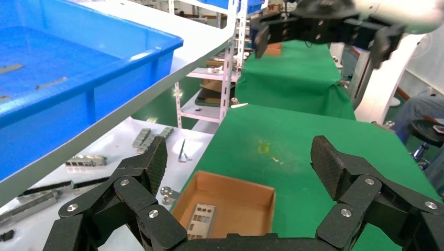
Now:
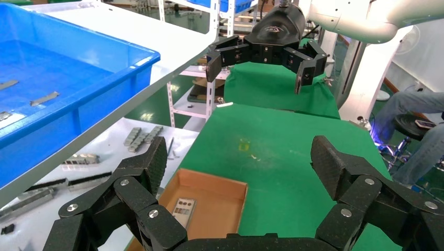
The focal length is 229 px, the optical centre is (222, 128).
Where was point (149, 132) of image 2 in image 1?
[159, 133]
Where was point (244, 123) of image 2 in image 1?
[261, 124]
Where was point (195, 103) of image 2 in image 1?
[203, 107]
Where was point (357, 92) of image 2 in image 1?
[370, 96]
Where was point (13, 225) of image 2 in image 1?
[12, 231]
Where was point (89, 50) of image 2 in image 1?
[102, 37]
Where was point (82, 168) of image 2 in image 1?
[88, 170]
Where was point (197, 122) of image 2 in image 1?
[205, 125]
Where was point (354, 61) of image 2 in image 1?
[367, 67]
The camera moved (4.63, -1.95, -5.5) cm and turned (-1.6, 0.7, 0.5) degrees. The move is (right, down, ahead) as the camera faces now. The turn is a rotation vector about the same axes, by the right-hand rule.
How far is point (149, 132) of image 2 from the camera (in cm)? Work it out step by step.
Same point in image 1: (159, 133)
Lens distortion: small
Without the rotation = (159, 133) rotated by (1.6, -0.7, -0.5) degrees = (156, 127)
Shift in x = 156 - 149 = 7 px, too small to triangulate
Depth ≈ 97.0 cm
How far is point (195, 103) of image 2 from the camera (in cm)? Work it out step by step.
Same point in image 1: (203, 107)
Lens distortion: small
Without the rotation = (203, 107) rotated by (1.6, -0.7, -0.5) degrees = (200, 101)
Shift in x = 200 - 195 = 5 px, too small to triangulate
Depth ≈ 188.6 cm
